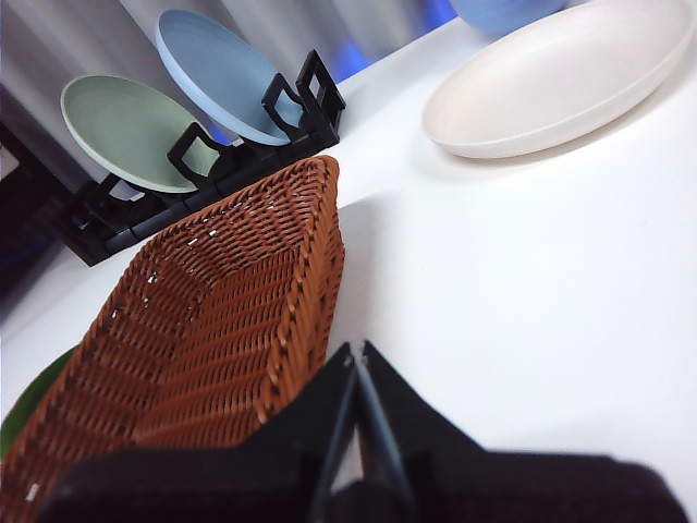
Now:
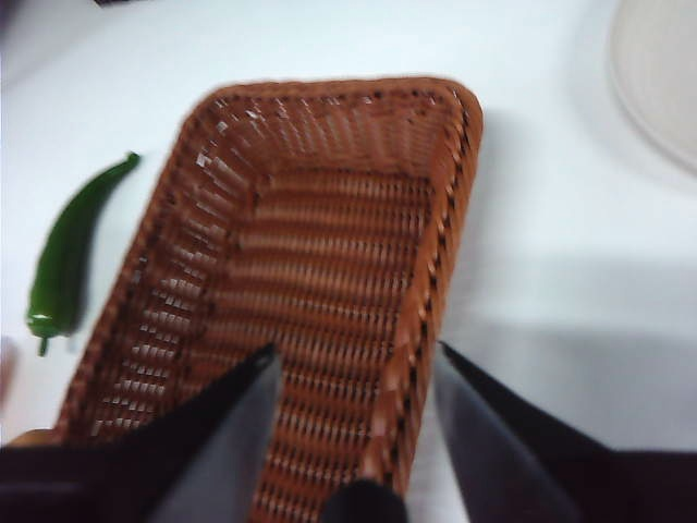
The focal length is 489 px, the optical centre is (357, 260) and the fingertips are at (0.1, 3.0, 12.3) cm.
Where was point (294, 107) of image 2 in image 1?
[217, 219]
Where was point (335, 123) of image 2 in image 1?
[249, 222]
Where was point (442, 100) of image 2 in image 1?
[312, 166]
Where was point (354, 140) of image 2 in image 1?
[264, 230]
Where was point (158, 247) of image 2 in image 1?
[108, 337]
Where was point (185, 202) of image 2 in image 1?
[135, 306]
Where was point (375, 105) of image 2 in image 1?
[271, 193]
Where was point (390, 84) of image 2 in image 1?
[278, 172]
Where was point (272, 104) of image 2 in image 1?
[202, 224]
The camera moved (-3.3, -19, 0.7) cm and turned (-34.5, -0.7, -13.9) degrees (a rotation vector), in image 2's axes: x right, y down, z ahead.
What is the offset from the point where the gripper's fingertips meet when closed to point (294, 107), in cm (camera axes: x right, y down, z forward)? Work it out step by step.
Match in image 1: (217, 219)
Lens distortion: small
Corrected for the turn = (217, 219) rotated by (34.5, 0.7, 13.9) degrees = (243, -185)
Disparity in y = -185 − 107 = -292 px
Pixels from centre = -185 − 260 = -445 px
Depth = (focal length × move down − pixels from centre × move ahead) ÷ disparity = (489 × (-19) − (-445) × 0.7) ÷ (-292) = (-9291 − (-311.5)) ÷ (-292) = -8979.5 ÷ (-292) = 30.8 cm
Right of the camera = (x − centre x) × depth ÷ focal length = (294 − 357) × 30.8 ÷ 489 = -4.0 cm
Down from the camera = (y − centre y) × depth ÷ focal length = (107 − 260) × 30.8 ÷ 489 = -9.6 cm
From the fingertips = (right, down, depth) − fingertips = (-4.0, -9.6, 30.8) − (0.1, 3.0, 12.3) = (-4.1, -12.6, 18.5) cm
If I closed now, would that point be between the fingertips? no
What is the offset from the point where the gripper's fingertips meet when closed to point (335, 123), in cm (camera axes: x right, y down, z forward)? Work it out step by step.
Match in image 1: (249, 222)
Lens distortion: small
Corrected for the turn = (249, 222) rotated by (34.5, 0.7, 13.9) degrees = (284, -168)
Disparity in y = -168 − 123 = -291 px
Pixels from centre = -168 − 260 = -428 px
Depth = (focal length × move down − pixels from centre × move ahead) ÷ disparity = (489 × (-19) − (-428) × 0.7) ÷ (-291) = (-9291 − (-299.6)) ÷ (-291) = -8991.4 ÷ (-291) = 30.9 cm
Right of the camera = (x − centre x) × depth ÷ focal length = (335 − 357) × 30.9 ÷ 489 = -1.4 cm
Down from the camera = (y − centre y) × depth ÷ focal length = (123 − 260) × 30.9 ÷ 489 = -8.7 cm
From the fingertips = (right, down, depth) − fingertips = (-1.4, -8.7, 30.9) − (0.1, 3.0, 12.3) = (-1.5, -11.7, 18.6) cm
If I closed now, would that point be between the fingertips? no
